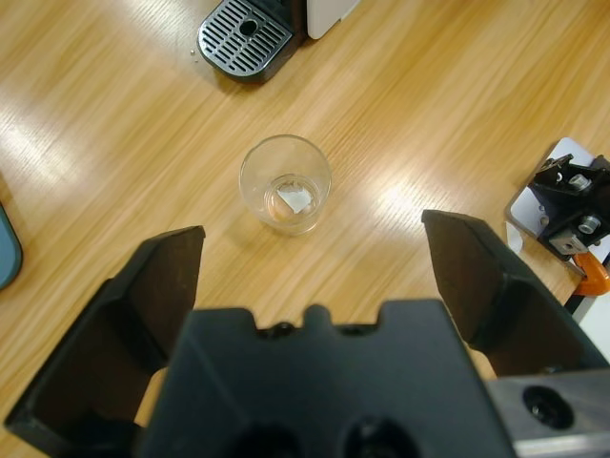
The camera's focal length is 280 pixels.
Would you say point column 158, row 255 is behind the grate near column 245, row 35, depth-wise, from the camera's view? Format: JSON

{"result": false}

